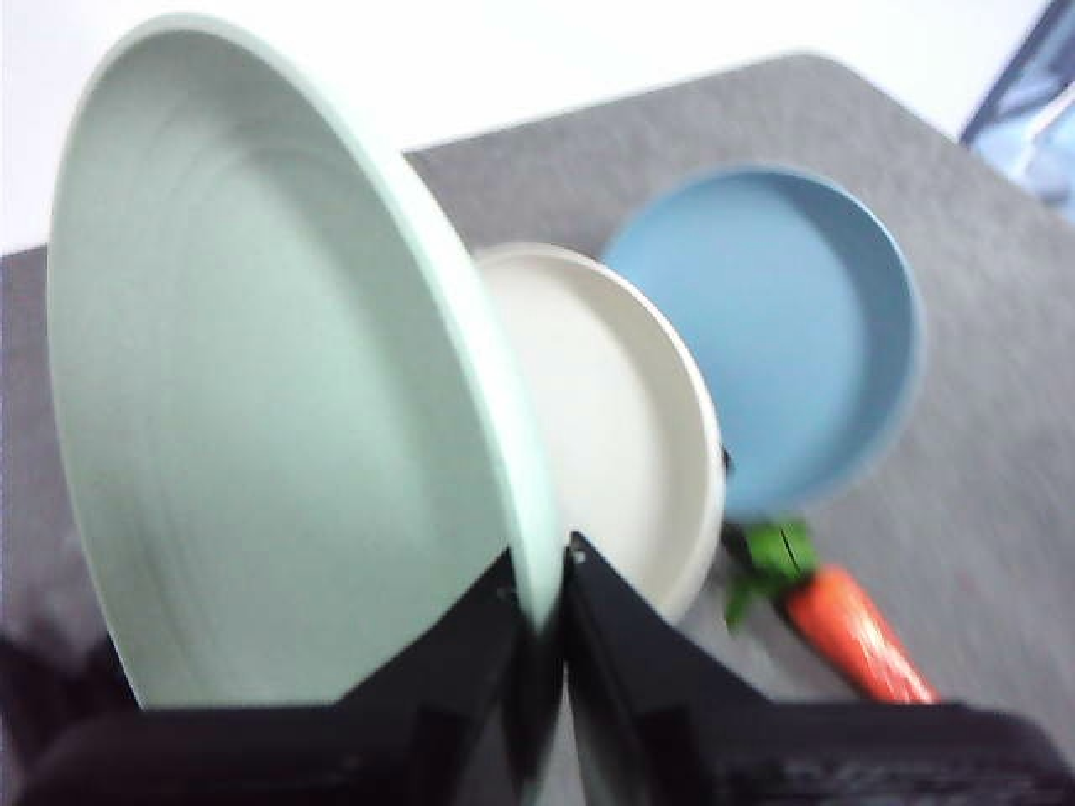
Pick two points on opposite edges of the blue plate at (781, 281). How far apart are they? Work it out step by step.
Actual span ≈ 17.6 cm
Edges: (712, 175), (857, 471)
Span in pixels = √((857 − 712)² + (471 − 175)²) = 330 px
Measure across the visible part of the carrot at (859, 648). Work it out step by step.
Actual span ≈ 3.6 cm
Edges: (836, 668), (888, 625)
Span in pixels = √((888 − 836)² + (668 − 625)²) = 67 px
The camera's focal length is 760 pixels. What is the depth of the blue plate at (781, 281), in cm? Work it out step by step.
Depth = focal length × actual span ÷ span in pixels = 760 × 17.6 ÷ 330 = 40.5 cm
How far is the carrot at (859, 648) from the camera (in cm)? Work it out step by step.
Depth = focal length × actual span ÷ span in pixels = 760 × 3.6 ÷ 67 = 40.8 cm
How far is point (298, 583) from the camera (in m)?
0.190
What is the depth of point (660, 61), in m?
0.753
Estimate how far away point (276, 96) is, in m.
0.142
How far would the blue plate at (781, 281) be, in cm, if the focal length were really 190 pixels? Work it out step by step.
Depth = focal length × actual span ÷ span in pixels = 190 × 17.6 ÷ 330 = 10.1 cm
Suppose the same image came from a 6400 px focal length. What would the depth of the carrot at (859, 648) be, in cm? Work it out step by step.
Depth = focal length × actual span ÷ span in pixels = 6400 × 3.6 ÷ 67 = 343.9 cm
